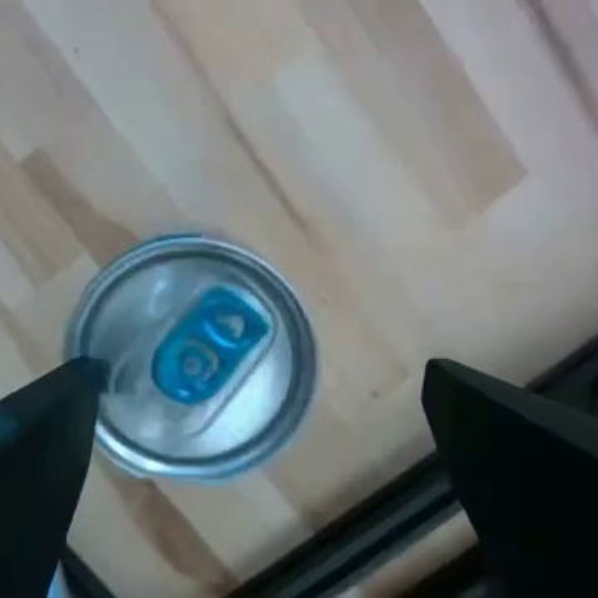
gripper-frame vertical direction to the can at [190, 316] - Down
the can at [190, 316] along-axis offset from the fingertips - 13 centimetres
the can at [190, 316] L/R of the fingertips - Left
